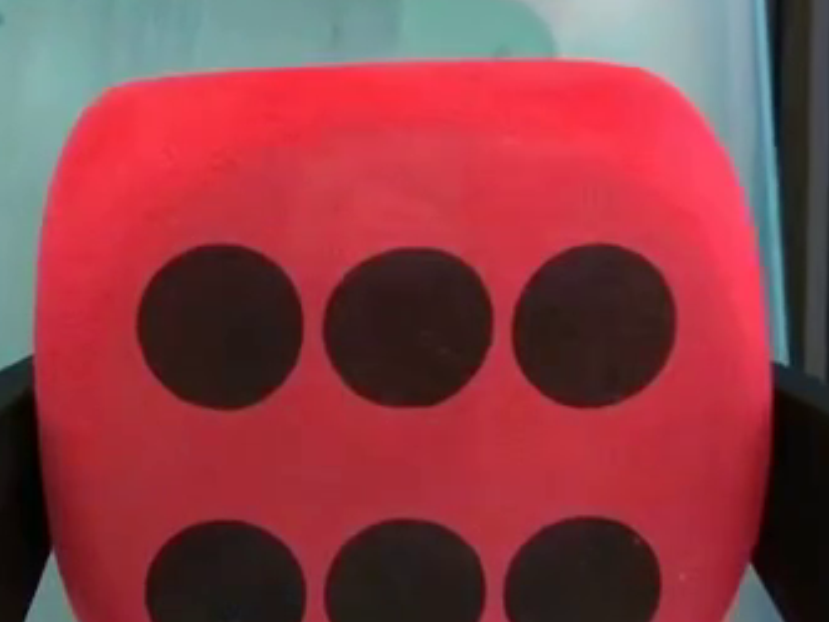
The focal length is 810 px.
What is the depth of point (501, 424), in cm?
8.2
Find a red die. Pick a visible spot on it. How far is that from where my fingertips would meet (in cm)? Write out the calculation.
Where the fingertips would meet: pixel (383, 379), depth: about 10.9 cm
Red die: pixel (404, 394), depth: about 8.2 cm
Ahead = object depth - fingertip depth = 8.2 - 10.9 = -2.7 cm
Right of the fingertips: about -0.1 cm
Down from the fingertips: about -0.3 cm
Straight-line distance = sqrt(ahead^2 + right^2 + down^2) = sqrt((-2.7)^2 + (-0.1)^2 + (-0.3)^2) = 2.7 cm
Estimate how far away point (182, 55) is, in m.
0.207
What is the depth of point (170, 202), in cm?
7.8
